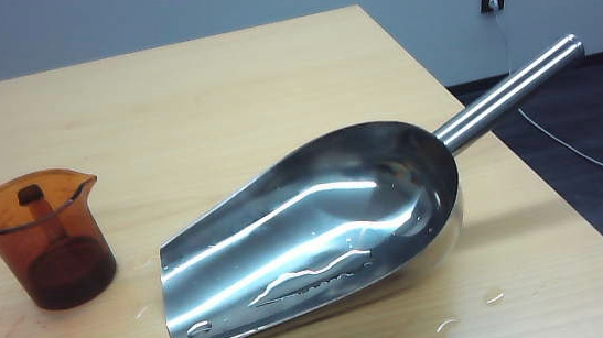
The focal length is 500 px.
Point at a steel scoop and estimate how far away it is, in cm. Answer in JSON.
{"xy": [356, 202], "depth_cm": 28.5}
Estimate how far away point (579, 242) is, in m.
0.27
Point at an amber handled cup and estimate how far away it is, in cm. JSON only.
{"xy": [44, 246], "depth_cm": 25.9}
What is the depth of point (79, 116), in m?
0.51
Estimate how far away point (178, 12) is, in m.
1.55
